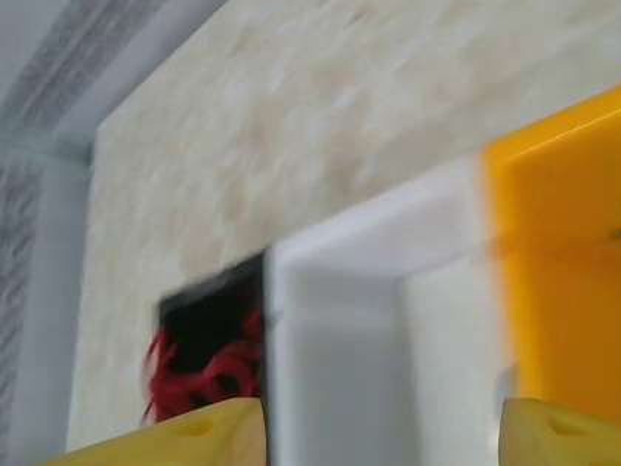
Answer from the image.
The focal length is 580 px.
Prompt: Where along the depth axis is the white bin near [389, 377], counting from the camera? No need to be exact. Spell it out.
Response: Thirty centimetres.

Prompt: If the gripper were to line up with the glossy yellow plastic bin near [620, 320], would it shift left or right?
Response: Right.

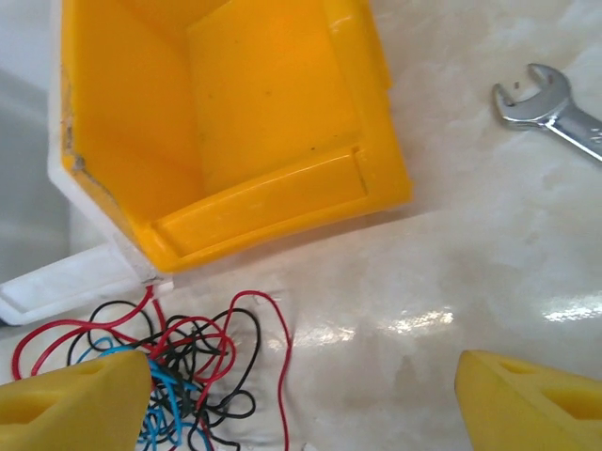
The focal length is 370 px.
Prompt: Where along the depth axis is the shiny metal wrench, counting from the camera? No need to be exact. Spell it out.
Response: Fourteen centimetres.

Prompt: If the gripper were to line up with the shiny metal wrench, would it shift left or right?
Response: Right.

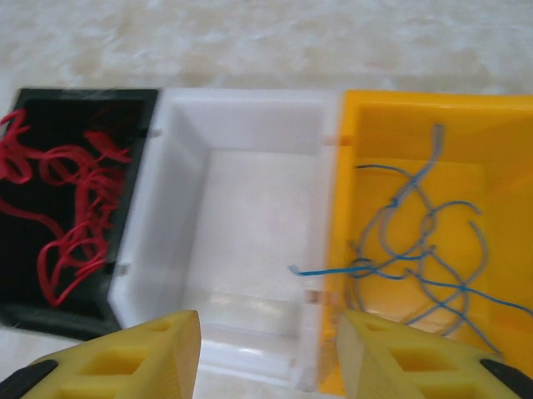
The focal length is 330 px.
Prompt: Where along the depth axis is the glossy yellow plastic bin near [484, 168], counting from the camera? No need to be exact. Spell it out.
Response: Twenty-four centimetres.

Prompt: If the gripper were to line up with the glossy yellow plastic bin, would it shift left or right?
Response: Right.

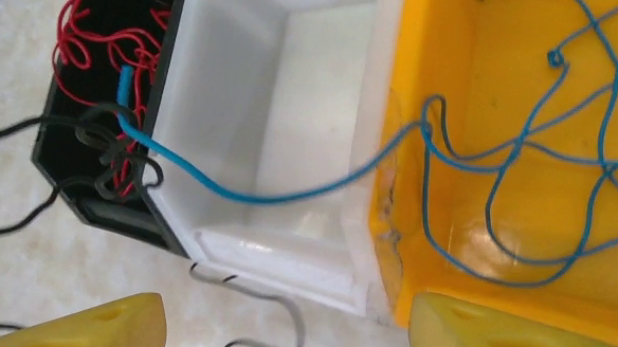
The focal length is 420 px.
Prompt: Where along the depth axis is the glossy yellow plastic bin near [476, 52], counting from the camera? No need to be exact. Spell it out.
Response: Twenty-one centimetres.

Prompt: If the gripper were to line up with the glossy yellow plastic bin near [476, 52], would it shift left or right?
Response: Right.

